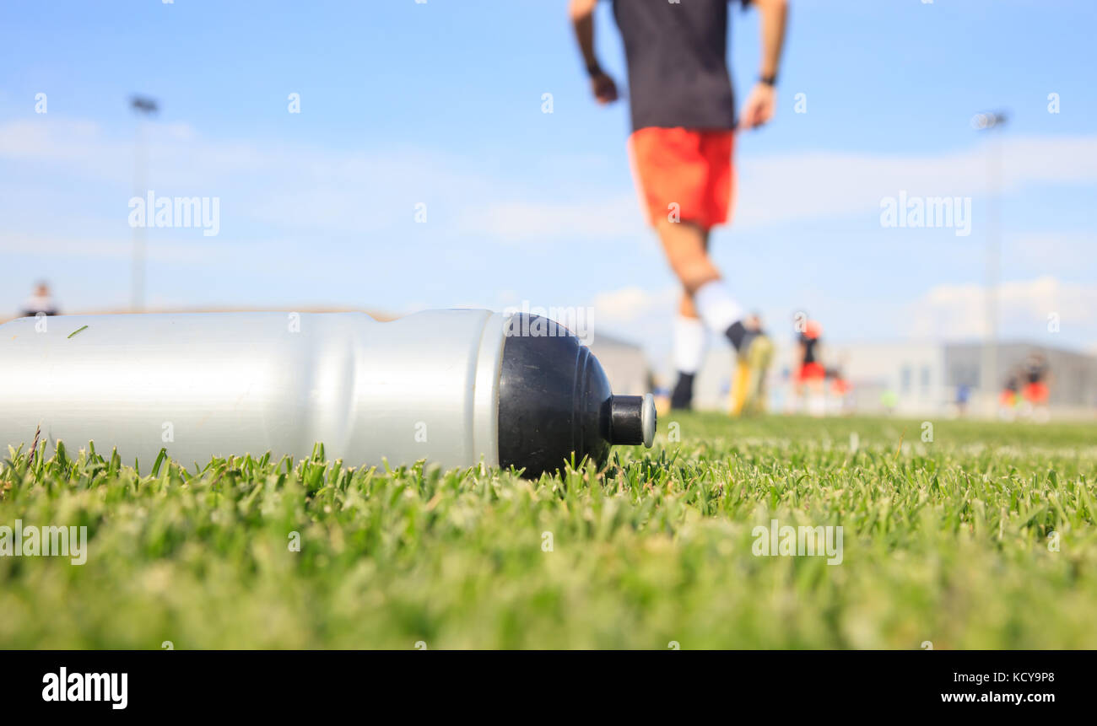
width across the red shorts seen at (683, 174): 42.2 cm
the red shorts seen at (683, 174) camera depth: 363.0 cm
